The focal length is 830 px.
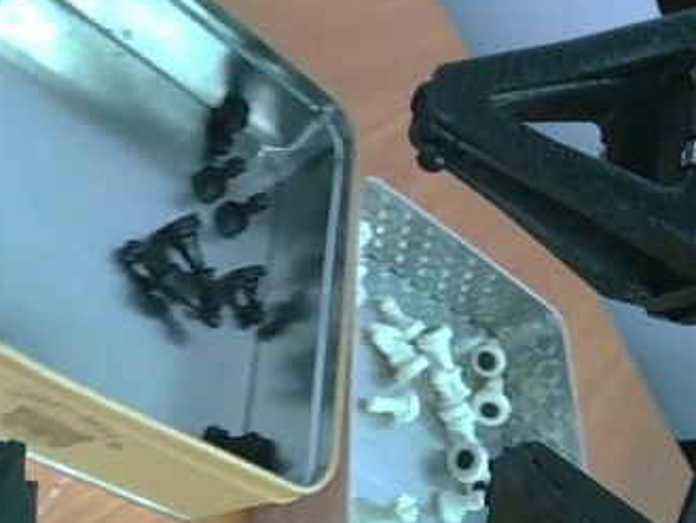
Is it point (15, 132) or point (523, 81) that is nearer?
point (523, 81)

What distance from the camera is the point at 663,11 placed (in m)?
0.270

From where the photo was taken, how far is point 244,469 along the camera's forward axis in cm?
25.4

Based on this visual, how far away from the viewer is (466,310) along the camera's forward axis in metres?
0.478

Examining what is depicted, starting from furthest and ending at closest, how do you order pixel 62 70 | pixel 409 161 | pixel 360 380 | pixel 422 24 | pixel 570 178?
1. pixel 422 24
2. pixel 409 161
3. pixel 360 380
4. pixel 62 70
5. pixel 570 178

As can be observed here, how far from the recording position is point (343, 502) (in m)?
0.295

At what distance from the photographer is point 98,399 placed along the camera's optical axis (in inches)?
8.68

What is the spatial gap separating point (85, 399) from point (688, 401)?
61.6 cm

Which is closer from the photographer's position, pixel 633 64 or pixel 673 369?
pixel 633 64

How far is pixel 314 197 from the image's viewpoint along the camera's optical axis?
14.70 inches

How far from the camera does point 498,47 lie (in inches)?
28.08

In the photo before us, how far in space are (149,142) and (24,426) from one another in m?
0.146

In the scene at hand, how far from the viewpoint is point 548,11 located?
0.685 m

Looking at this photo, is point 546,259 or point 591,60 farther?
point 546,259

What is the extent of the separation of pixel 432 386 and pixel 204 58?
20.0 cm

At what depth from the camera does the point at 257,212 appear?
382 mm

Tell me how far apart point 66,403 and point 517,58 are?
5.94 inches

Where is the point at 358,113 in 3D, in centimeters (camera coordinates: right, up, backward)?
(0.6, 8.9, -49.8)

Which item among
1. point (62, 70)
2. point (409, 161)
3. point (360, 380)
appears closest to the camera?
point (62, 70)

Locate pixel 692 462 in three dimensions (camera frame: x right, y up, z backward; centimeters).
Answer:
(27.1, -15.8, -70.4)

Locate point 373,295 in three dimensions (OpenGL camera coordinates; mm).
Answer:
(12, -17, -432)

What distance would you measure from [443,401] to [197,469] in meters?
0.201

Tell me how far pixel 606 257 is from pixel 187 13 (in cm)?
19.7
